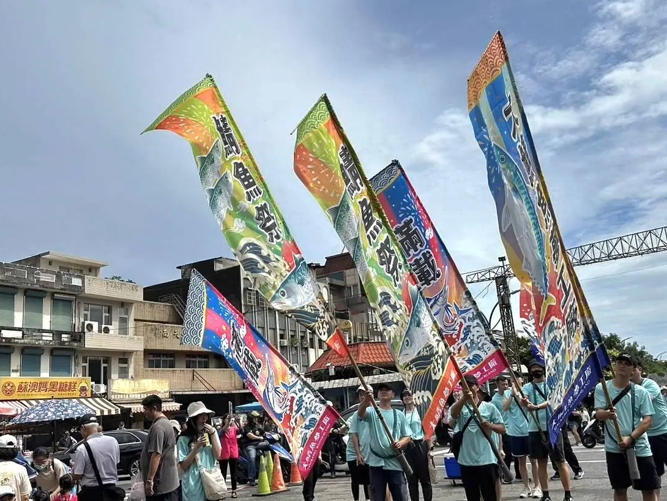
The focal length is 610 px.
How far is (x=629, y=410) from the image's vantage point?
5938mm

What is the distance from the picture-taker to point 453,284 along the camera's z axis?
29.7 feet

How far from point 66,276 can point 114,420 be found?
817cm

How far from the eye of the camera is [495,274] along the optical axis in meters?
41.9

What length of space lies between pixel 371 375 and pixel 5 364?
827 inches

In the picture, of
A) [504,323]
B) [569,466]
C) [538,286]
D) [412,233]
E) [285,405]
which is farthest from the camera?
[504,323]

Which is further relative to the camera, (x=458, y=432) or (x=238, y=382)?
(x=238, y=382)

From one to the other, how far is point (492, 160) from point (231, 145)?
3730 millimetres

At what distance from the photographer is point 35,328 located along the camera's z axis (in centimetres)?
3174

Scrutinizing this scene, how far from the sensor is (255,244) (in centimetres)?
800

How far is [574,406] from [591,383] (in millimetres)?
268

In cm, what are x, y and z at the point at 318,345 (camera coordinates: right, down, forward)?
(-117, 747, 4844)

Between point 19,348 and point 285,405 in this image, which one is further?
point 19,348

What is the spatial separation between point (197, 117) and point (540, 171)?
4782 mm

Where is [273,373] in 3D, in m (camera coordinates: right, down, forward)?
(-0.77, 1.59, 7.91)

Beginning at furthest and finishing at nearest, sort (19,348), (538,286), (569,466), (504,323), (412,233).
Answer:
(504,323) → (19,348) → (569,466) → (412,233) → (538,286)

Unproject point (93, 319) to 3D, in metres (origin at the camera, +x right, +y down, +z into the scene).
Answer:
(-13.59, 3.91, 35.22)

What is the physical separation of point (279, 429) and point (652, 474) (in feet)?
13.5

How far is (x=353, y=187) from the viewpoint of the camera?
744cm

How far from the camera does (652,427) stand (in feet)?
22.6

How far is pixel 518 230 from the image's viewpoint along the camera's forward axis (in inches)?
238

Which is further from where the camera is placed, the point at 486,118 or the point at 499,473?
the point at 499,473

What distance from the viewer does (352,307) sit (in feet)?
164
